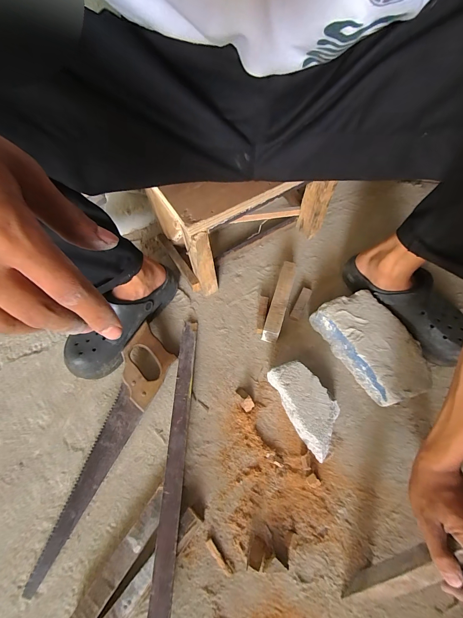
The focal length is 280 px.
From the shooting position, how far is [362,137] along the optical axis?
1.089 feet

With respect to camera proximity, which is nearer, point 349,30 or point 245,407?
point 349,30

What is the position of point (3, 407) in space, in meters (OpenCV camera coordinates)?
(-0.437, 0.189, 0.539)

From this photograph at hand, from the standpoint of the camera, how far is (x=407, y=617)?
390 mm

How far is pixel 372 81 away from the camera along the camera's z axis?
297mm

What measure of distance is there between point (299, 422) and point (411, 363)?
0.21m

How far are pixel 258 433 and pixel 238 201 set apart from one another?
39.7cm

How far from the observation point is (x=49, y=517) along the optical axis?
0.46 metres

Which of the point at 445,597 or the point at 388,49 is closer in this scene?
the point at 388,49

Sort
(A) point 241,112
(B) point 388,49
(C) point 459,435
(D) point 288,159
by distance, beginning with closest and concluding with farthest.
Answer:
(B) point 388,49 → (C) point 459,435 → (A) point 241,112 → (D) point 288,159

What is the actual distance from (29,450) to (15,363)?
17.8cm

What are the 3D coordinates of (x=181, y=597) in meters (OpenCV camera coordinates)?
(-0.072, 0.415, 0.405)

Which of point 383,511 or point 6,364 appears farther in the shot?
point 6,364

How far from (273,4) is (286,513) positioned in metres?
0.61

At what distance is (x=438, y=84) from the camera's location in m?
0.27

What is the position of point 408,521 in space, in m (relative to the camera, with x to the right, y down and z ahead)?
(0.269, 0.323, 0.429)

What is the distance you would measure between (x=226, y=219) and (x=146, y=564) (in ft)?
1.75

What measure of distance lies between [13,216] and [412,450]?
1.968 ft

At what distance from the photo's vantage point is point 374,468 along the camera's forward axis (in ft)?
1.54

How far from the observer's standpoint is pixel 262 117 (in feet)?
1.15

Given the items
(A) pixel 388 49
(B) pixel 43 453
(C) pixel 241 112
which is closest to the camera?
(A) pixel 388 49

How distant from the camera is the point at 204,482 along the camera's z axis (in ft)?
1.54

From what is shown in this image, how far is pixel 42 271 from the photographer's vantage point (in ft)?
0.47
